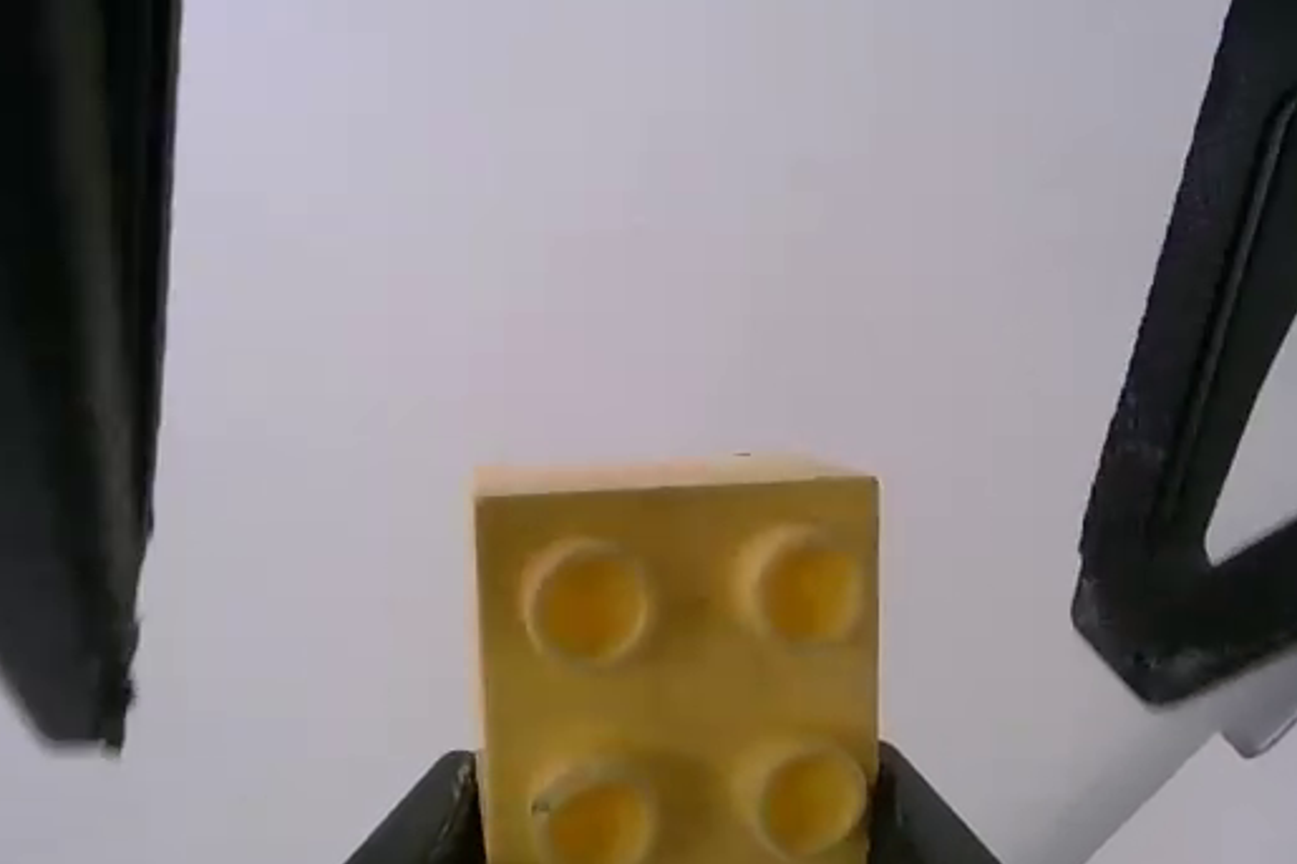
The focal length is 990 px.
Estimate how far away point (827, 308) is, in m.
0.434
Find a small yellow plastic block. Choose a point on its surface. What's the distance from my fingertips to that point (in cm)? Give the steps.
Where the fingertips would meet: pixel (656, 802), depth ≈ 9.5 cm
Small yellow plastic block: pixel (676, 613), depth ≈ 7.3 cm
Ahead = object depth − fingertip depth = 7.3 − 9.5 = -2.2 cm
Right of the fingertips ≈ 0.1 cm
Down from the fingertips ≈ -2.2 cm
Straight-line distance = √(ahead² + right² + down²) = √((-2.2)² + 0.1² + (-2.2)²) = 3.1 cm
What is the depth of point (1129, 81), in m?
0.402
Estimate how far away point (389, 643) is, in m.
0.488
